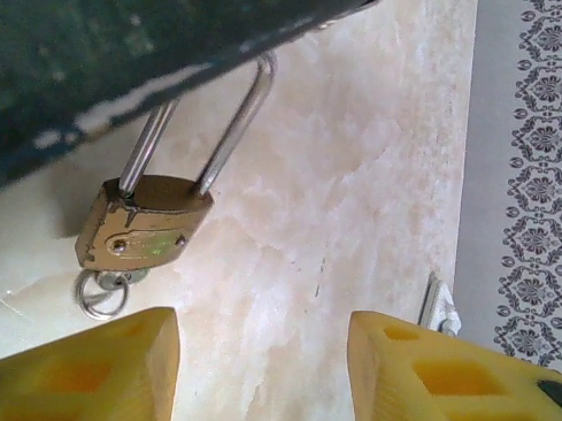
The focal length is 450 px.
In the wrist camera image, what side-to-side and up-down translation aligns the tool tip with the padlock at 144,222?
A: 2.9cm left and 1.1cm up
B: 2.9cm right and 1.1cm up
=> A
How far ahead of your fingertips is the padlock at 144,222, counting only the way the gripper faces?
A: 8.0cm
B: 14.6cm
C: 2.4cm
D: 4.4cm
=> C
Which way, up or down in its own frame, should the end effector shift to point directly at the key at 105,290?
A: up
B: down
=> B
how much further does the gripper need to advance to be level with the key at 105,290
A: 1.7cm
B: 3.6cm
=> B
